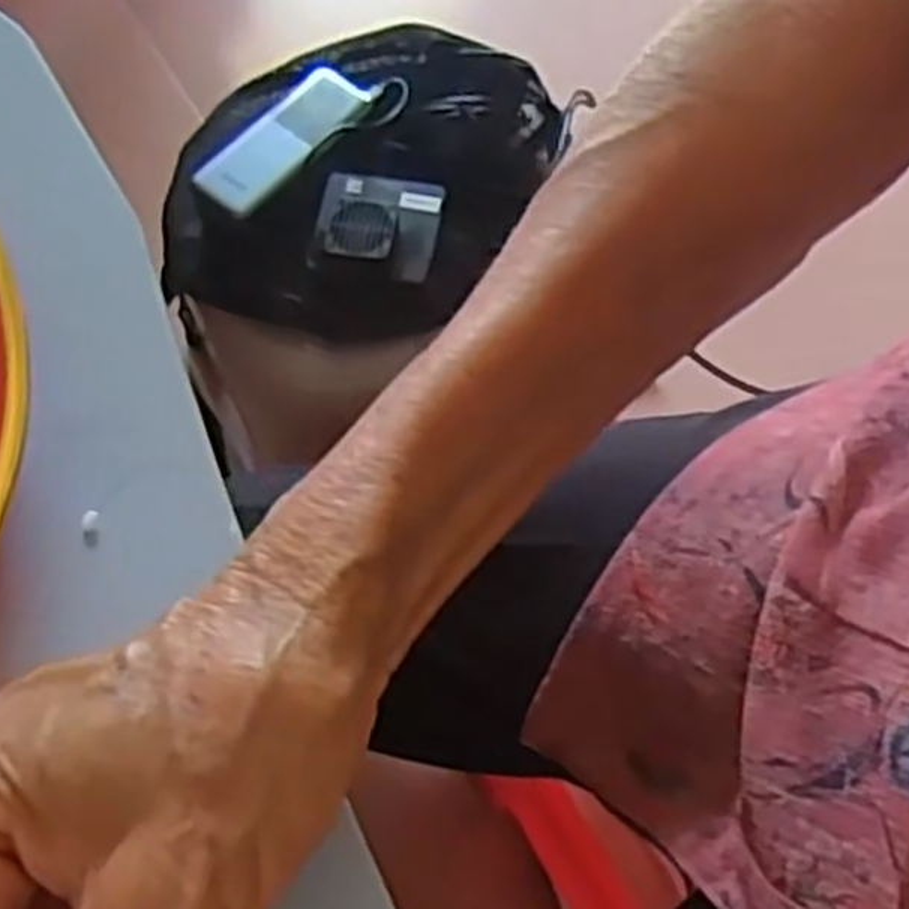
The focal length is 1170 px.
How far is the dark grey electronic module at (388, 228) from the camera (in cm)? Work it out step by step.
Edge pixels: (319, 212), (437, 237)
True size ≈ 7.7 cm
Size in the image = √((437 − 319)² + (237 − 212)²) = 121 px
Distance from the camera = focal length × true size / size in the image = 1170 × 7.7 / 121 = 74.5 cm
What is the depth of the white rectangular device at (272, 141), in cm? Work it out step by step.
Edge pixels: (212, 199), (348, 80)
True size ≈ 11.8 cm
Size in the image = √((348 − 212)² + (199 − 80)²) = 181 px
Distance from the camera = focal length × true size / size in the image = 1170 × 11.8 / 181 = 76.3 cm
